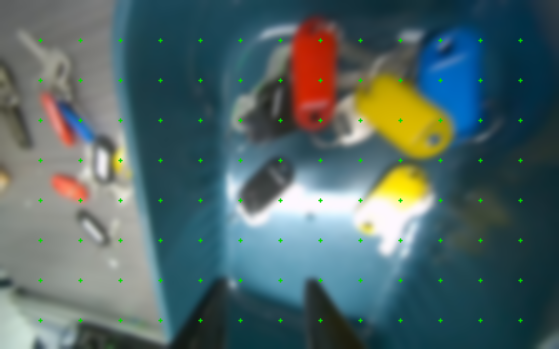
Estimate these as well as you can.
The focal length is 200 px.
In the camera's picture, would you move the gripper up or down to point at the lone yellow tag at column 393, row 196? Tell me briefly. Should be up.
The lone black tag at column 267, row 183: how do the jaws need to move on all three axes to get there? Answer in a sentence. 4 mm to the left, 20 mm up and 61 mm forward to get there.
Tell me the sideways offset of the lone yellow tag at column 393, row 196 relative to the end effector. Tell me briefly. Maybe 73 mm to the right.
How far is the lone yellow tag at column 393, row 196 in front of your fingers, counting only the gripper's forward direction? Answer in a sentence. I'd say 39 mm.
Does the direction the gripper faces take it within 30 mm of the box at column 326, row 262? No
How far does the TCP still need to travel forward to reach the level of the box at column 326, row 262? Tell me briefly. Approx. 48 mm.
